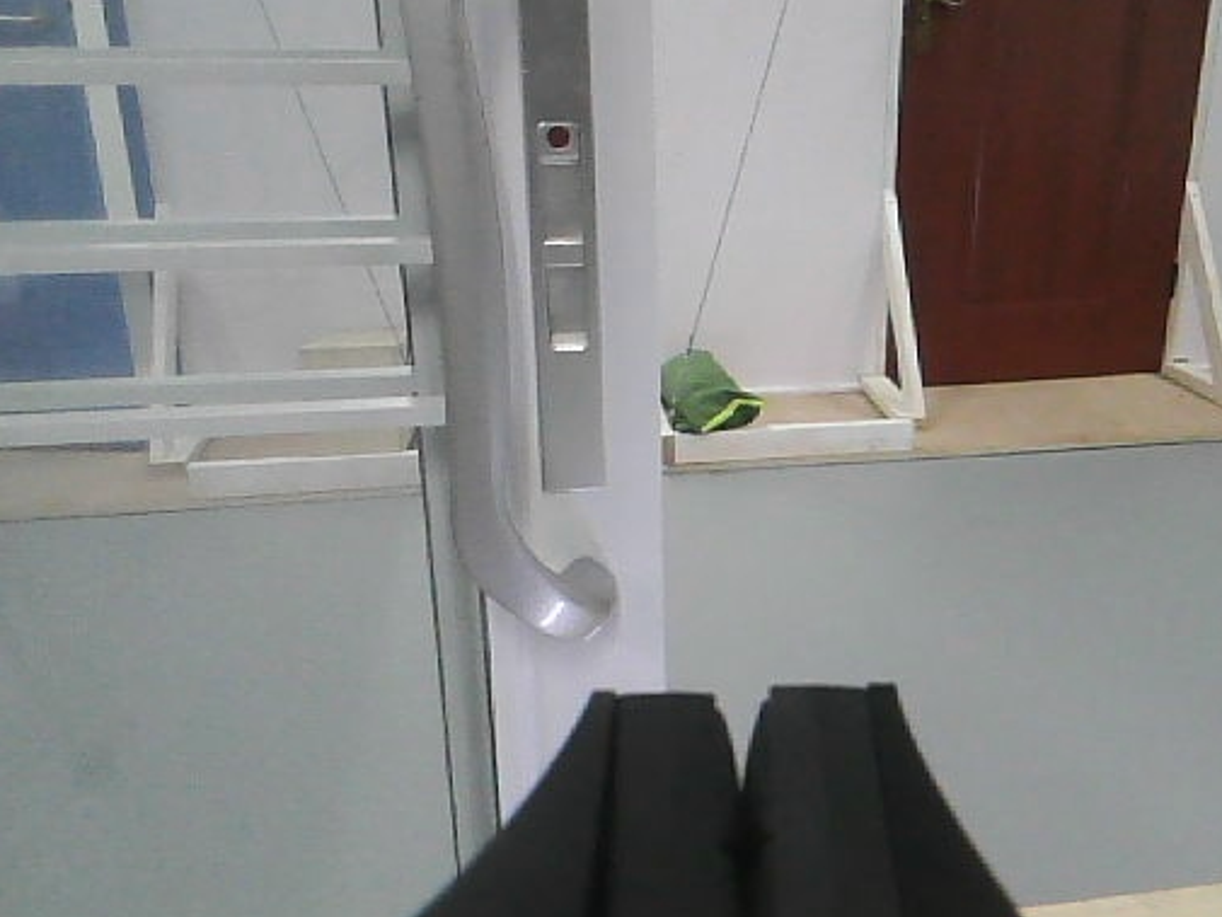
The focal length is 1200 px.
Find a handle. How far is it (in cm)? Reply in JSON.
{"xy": [490, 402], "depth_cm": 42.5}
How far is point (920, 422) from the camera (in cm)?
308.9
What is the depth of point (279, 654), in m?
1.979
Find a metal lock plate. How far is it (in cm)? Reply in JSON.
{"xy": [567, 209], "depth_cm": 45.6}
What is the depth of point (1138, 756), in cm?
173.0
